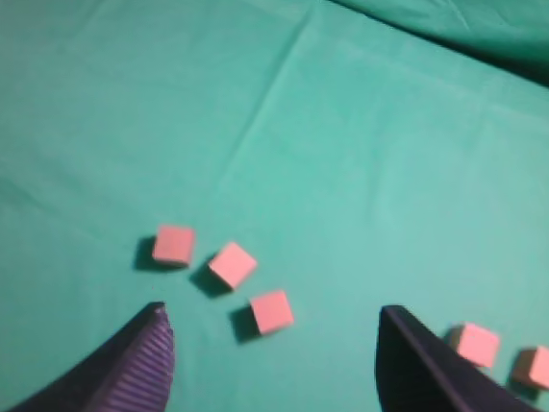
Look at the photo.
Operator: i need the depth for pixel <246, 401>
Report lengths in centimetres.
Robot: Roughly 40.5 centimetres from the viewpoint.
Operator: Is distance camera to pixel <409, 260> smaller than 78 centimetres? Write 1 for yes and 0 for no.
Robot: 1
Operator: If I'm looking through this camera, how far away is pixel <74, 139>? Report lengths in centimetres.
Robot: About 47.4 centimetres.
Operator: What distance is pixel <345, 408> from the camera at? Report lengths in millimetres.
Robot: Maybe 409 millimetres.
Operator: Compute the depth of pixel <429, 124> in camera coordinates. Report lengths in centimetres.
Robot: It's about 50.7 centimetres away.
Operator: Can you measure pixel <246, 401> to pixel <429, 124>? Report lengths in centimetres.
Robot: Best guess: 33.3 centimetres.
